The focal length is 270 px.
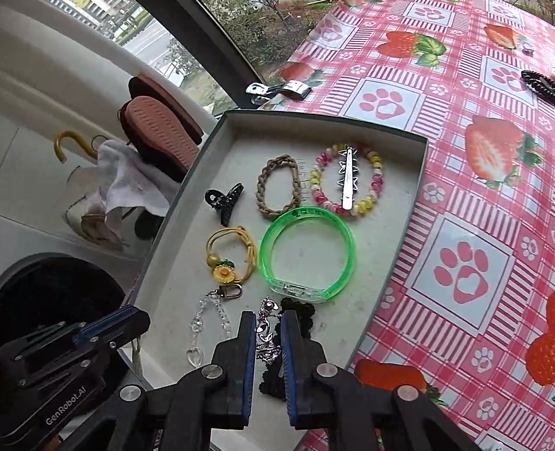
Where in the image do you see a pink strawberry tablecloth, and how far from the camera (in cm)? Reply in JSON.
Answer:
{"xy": [490, 217], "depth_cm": 16.3}

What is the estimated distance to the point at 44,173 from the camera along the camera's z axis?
522mm

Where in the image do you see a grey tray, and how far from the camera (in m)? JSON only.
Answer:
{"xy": [399, 217], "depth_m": 0.194}

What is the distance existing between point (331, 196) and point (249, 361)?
16.7cm

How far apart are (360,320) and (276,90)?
284 mm

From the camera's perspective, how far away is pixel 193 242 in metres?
0.272

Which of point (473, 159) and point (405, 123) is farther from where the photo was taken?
point (405, 123)

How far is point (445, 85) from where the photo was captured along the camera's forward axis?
0.214 meters

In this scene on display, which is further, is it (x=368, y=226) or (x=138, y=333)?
(x=368, y=226)

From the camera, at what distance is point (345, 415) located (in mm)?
54

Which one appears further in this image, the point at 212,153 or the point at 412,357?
the point at 212,153

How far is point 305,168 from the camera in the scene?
0.800ft

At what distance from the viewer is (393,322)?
17.3 cm

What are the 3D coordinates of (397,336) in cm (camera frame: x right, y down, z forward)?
(8.9, 7.8, 16.8)

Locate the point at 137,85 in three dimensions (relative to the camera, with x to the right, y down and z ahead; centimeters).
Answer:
(-30.6, -32.5, 48.0)

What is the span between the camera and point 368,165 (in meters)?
0.217

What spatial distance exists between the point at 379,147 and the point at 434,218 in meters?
0.075

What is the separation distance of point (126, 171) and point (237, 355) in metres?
0.493

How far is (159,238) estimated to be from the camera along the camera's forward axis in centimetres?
25.4
